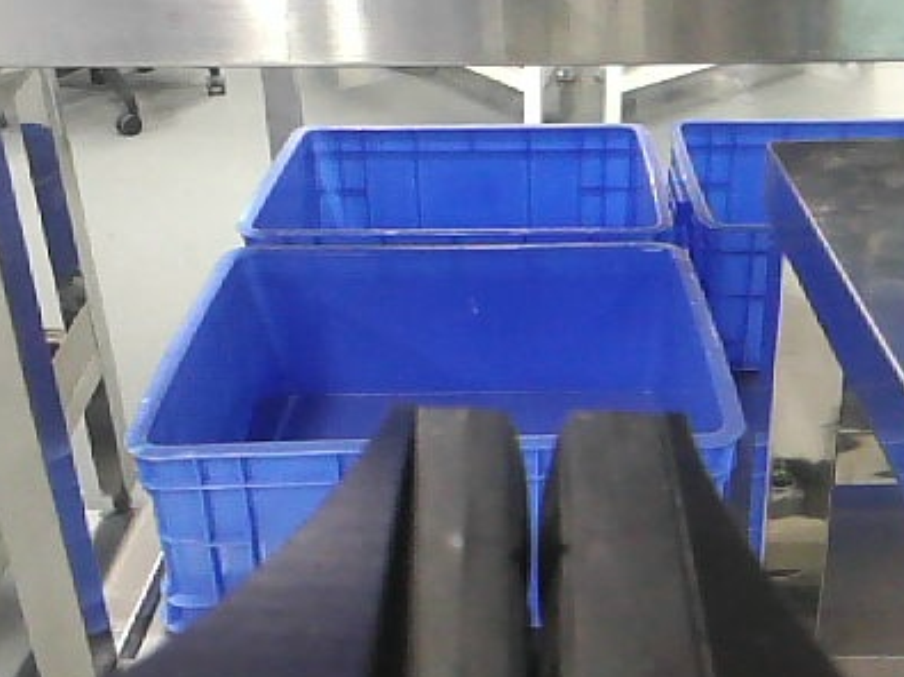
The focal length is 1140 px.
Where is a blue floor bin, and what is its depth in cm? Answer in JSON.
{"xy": [305, 339], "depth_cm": 103.4}
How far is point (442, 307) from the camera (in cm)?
103.3
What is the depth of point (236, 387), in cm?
95.0
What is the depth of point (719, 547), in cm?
9.2
